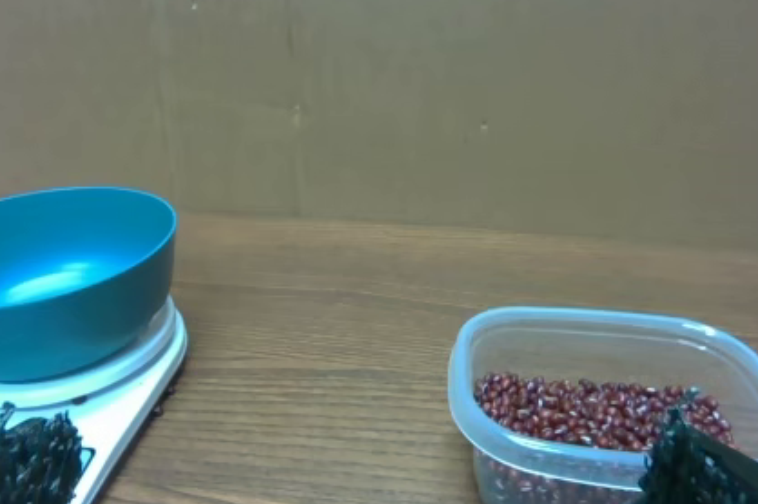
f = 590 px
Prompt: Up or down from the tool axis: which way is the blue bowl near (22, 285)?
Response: down

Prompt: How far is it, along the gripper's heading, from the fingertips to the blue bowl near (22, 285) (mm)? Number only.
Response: 293

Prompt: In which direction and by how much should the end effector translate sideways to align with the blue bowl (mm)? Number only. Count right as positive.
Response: -248

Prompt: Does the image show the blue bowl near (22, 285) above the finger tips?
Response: yes

